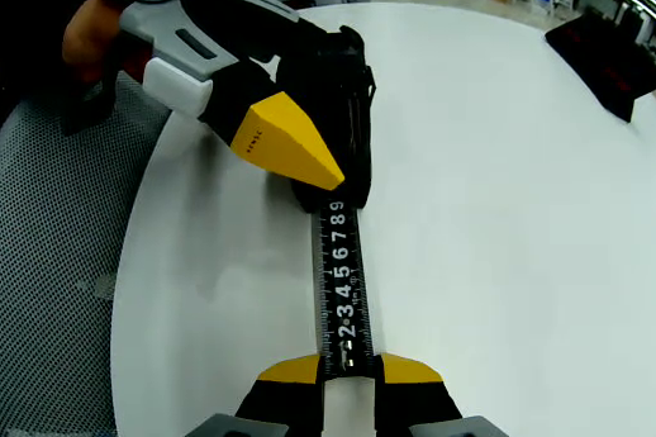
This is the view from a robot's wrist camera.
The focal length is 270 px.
Prompt: Give me the width of the tape measure, please. In centimeters, please. Return JSON.
Response: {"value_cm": 2.3}

Prompt: Estimate the distance between the camera and the tape measure. In centimeters, please. Return JSON.
Response: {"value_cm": 12.3}

